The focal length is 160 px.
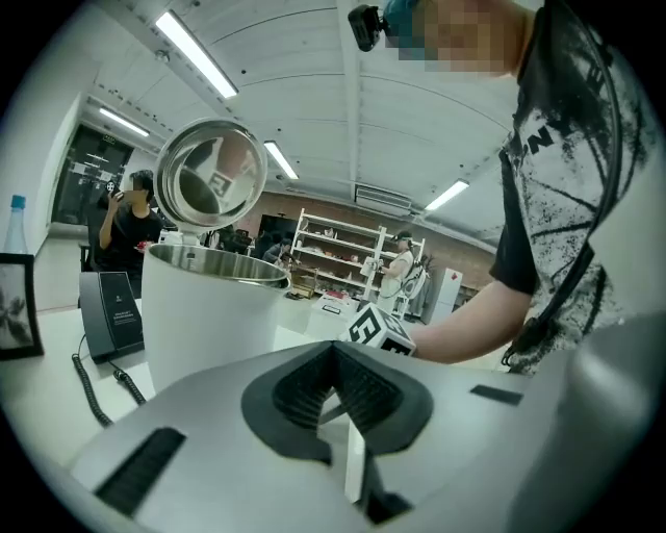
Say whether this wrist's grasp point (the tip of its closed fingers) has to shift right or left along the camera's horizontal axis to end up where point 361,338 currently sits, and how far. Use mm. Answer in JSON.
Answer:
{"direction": "right", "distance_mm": 31}

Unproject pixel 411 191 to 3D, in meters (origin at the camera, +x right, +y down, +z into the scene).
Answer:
(1.738, -1.639, 3.043)

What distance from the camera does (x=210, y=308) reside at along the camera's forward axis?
9.2 cm

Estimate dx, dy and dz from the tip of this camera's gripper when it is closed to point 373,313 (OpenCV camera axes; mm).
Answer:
(48, 14, 98)

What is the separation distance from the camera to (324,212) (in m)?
4.143

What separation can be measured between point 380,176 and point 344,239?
176.8cm

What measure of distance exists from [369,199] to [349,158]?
44.55 inches

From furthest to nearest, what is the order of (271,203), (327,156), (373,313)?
1. (271,203)
2. (327,156)
3. (373,313)

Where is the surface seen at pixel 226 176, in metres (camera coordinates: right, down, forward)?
(-0.130, -0.109, 0.156)

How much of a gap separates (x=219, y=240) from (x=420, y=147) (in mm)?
4300

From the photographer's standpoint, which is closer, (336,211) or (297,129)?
(297,129)

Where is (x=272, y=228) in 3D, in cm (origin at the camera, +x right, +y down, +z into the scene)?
(-164.6, -101.8, 408.5)

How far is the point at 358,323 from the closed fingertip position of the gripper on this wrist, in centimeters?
12.2

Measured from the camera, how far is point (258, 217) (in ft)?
14.020

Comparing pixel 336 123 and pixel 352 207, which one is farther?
pixel 352 207

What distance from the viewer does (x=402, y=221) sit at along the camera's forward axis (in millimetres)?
3963

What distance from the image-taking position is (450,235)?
12.201 feet

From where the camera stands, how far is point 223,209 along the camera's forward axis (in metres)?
0.177

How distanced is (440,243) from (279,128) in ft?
15.189

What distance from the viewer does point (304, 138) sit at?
228.0cm

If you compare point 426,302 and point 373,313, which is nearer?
point 373,313

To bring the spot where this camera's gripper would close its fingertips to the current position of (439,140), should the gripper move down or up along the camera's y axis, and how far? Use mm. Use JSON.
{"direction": "up", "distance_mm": 1731}

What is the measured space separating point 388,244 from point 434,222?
1431 millimetres

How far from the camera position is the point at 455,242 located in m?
3.827

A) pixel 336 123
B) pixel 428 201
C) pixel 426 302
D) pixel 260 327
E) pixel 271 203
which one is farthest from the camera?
pixel 271 203

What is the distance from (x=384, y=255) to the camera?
12.146 ft

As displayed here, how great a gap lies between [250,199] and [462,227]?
5341 mm
